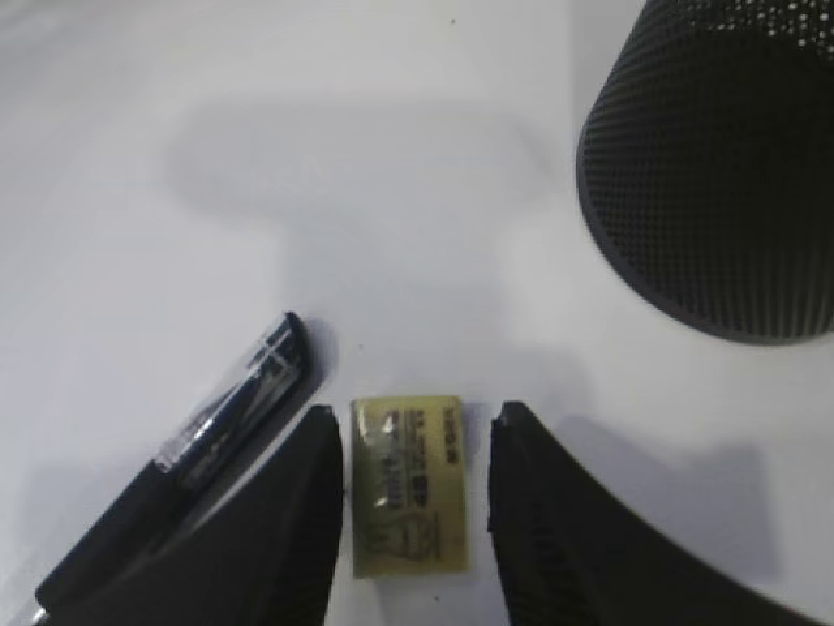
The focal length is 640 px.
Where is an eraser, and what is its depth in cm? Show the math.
Position in the image: (411, 487)
Edges: (406, 396), (410, 575)
Size in pixels = sqrt((410 - 406)^2 + (575 - 396)^2) = 179 px
True size: about 3.2 cm
Distance = focal length * true size / size in pixels = 640 * 3.2 / 179 = 11.4 cm
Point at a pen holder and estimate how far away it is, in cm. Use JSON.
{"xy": [717, 171], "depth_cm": 10.5}
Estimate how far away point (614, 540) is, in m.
0.074
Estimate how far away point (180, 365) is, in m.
0.138
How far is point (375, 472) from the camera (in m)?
0.120
